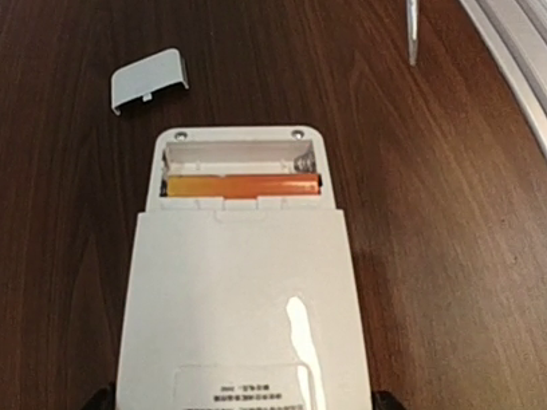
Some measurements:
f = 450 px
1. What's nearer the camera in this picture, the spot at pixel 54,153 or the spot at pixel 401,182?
The spot at pixel 401,182.
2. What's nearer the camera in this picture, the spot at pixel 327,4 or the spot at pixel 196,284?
The spot at pixel 196,284.
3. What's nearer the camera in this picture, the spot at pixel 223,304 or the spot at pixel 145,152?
The spot at pixel 223,304.
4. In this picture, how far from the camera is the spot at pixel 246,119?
Approx. 27.2cm.
